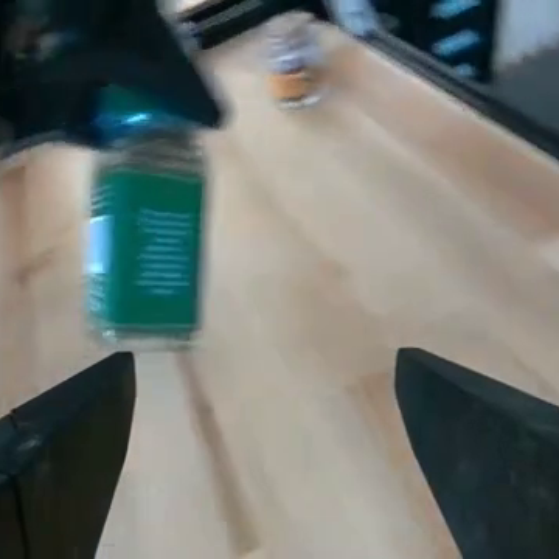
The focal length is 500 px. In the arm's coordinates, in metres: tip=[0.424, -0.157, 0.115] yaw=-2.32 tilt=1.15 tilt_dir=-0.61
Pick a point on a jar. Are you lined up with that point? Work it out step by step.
Jar: pixel (295, 55)
Spot straight below the gripper: (339, 544)
Error right in the picture: about 0.030 m (measured parallel to the ground, though from here the point appears left of the landing spot)
Error up in the picture: about 0.317 m
Picture right, in the arm's axes = (cos(yaw), sin(yaw)) = (cos(-2.32), sin(-2.32)) = (-0.681, -0.732)
Picture up, in the arm's axes = (-sin(yaw), cos(yaw)) = (0.732, -0.681)
Move = error right * picture right + error up * picture up = 0.030 * (-0.681, -0.732) + 0.317 * (0.732, -0.681) = (0.212, -0.238) m
Target = tip + move = (0.424, -0.157) + (0.212, -0.238) = (0.636, -0.395) m
Length of the move = sqrt(0.212^2 + (-0.238)^2) = 0.319 m
Lined up (within 0.02 m)? 0.319 >= 0.02, so no
